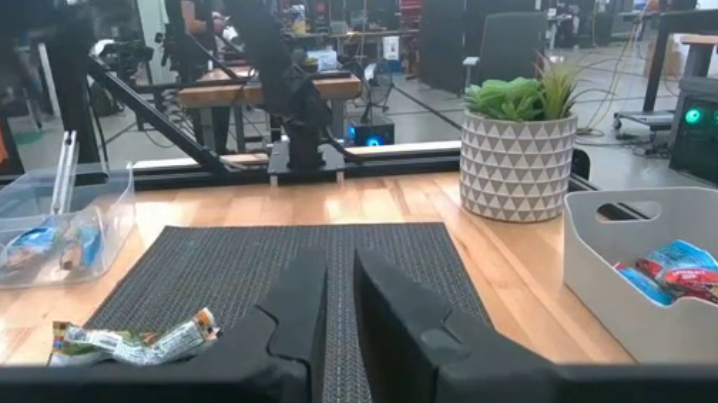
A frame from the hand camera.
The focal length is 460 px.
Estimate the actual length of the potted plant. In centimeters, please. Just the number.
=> 17.3
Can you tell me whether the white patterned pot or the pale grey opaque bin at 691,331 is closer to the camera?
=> pale grey opaque bin
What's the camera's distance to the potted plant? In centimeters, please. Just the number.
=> 53.8
